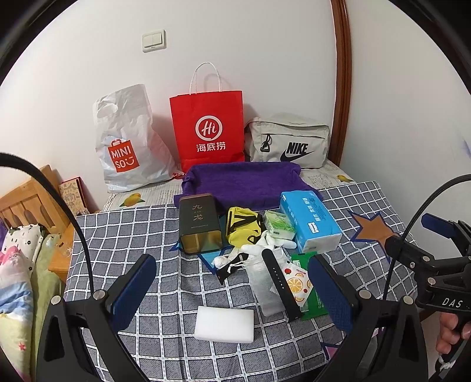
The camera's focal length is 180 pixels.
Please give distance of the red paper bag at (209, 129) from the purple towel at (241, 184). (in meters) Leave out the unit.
0.205
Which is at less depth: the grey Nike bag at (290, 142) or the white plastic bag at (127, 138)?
white plastic bag
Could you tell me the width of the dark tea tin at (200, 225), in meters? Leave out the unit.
0.079
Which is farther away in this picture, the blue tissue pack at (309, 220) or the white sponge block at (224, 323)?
blue tissue pack
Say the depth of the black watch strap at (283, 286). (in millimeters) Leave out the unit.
270
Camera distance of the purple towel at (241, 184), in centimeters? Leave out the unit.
55.0
